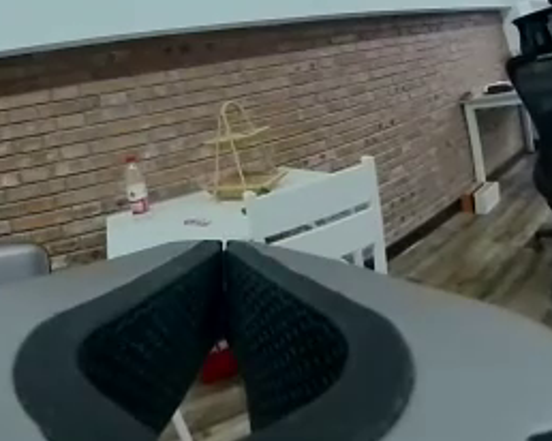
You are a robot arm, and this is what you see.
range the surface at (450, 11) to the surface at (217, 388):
273.5 centimeters.
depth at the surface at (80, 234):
118.3 centimeters.
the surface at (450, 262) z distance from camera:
183.9 centimeters.
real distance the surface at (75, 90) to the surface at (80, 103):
5.5 centimeters.
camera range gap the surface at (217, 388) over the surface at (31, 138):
36.3 centimeters.
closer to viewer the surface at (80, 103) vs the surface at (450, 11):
The surface at (80, 103).
